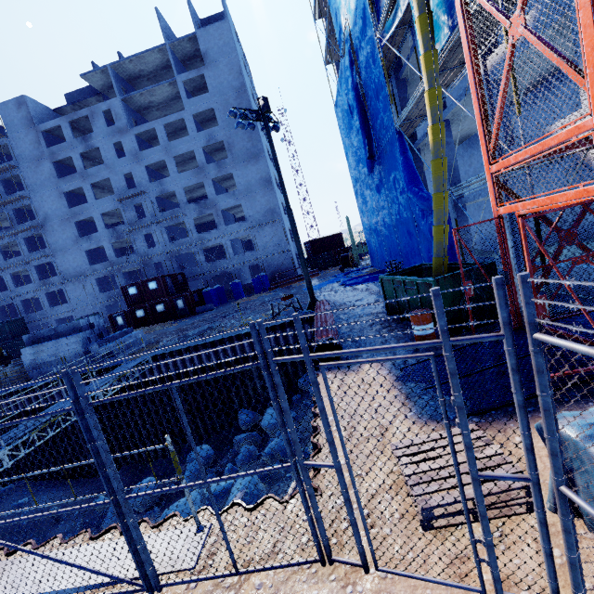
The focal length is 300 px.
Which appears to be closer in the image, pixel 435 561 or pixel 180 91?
pixel 435 561

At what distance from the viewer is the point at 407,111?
497 inches

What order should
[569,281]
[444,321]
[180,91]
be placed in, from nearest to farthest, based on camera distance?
[569,281] → [444,321] → [180,91]

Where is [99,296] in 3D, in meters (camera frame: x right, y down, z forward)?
(-27.75, -0.07, 41.78)

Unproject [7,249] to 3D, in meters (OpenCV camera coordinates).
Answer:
(-45.08, -7.45, 46.31)

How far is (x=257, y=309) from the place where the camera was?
24.0m

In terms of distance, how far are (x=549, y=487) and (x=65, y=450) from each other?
78.4 feet

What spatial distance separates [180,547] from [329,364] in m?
3.44

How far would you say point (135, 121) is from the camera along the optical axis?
133 ft

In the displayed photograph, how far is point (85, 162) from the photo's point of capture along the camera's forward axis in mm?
42938

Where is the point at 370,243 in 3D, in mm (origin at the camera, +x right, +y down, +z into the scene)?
(7049, -5099, 28375)

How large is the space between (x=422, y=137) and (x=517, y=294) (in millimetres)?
13218

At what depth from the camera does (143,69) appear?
39.2 metres

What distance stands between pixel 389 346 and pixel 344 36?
24163mm

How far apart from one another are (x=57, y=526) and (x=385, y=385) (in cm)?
1973

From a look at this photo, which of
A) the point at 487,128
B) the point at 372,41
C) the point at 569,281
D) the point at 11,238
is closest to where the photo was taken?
the point at 569,281

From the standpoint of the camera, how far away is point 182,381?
9.67 feet

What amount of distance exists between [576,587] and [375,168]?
20.8m

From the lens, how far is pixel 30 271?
1650 inches

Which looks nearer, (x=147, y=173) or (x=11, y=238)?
(x=147, y=173)

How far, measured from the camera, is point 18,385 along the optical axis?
10.1 feet

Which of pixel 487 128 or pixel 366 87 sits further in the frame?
pixel 366 87

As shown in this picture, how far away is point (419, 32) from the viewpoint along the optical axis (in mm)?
8727
